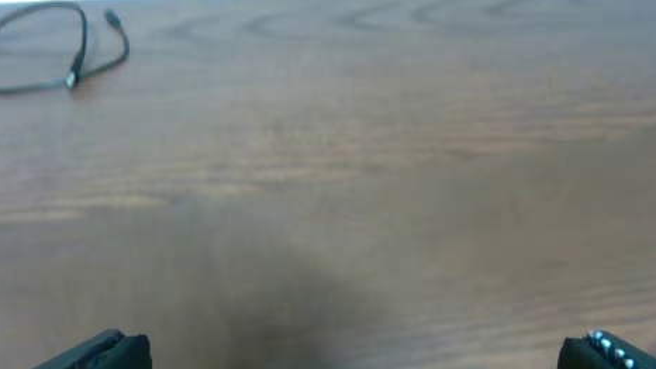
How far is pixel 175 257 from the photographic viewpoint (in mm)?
331

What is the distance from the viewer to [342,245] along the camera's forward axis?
33.9 cm

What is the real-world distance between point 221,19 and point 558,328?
0.47 meters

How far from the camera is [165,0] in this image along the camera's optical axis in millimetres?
572

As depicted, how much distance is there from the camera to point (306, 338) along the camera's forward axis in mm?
291

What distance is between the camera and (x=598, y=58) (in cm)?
51.5

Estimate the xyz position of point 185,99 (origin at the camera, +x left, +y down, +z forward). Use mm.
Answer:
(136, -81, 448)

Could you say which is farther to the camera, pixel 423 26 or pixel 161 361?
pixel 423 26

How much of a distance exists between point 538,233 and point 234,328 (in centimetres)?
23.7

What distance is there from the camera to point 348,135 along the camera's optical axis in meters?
0.42

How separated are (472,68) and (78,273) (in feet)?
1.36

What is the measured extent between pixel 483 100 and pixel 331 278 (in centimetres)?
25.5

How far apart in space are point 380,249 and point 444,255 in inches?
1.85

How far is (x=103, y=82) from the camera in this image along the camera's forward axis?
1.524 feet

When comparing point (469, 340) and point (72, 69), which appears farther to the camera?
point (72, 69)

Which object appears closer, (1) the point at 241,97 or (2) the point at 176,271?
(2) the point at 176,271

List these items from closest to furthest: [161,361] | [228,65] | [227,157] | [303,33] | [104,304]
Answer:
1. [161,361]
2. [104,304]
3. [227,157]
4. [228,65]
5. [303,33]

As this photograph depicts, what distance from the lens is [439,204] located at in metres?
0.36

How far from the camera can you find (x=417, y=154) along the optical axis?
403mm

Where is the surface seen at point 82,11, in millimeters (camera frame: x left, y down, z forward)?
(284, -200, 552)

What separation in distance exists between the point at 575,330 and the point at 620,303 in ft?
0.15

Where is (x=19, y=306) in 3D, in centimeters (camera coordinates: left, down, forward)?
(20.0, 7.9, 30.6)

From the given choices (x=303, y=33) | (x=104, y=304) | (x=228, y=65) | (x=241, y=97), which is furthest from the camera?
(x=303, y=33)
